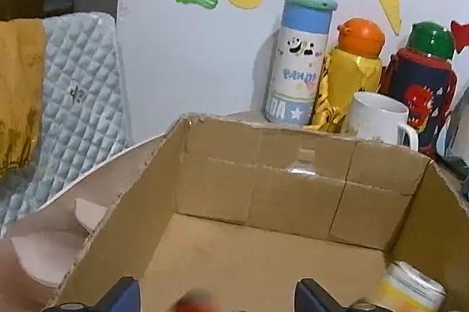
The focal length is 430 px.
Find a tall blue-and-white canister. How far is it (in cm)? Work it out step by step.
Pixel: (298, 58)
Endpoints: (273, 54), (322, 63)
Size in pixels = √((322 − 273)² + (63 − 54)²) = 50 px
Real size ≈ 7.1 cm
Distance from the camera = focal length × real size / size in pixels = 430 × 7.1 / 50 = 61.1 cm
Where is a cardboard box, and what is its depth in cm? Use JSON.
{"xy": [237, 210], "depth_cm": 37.7}
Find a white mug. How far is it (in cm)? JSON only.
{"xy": [378, 116], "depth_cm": 49.9}
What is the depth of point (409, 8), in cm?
57.6
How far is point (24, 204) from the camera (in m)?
0.534
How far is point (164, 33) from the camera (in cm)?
71.7
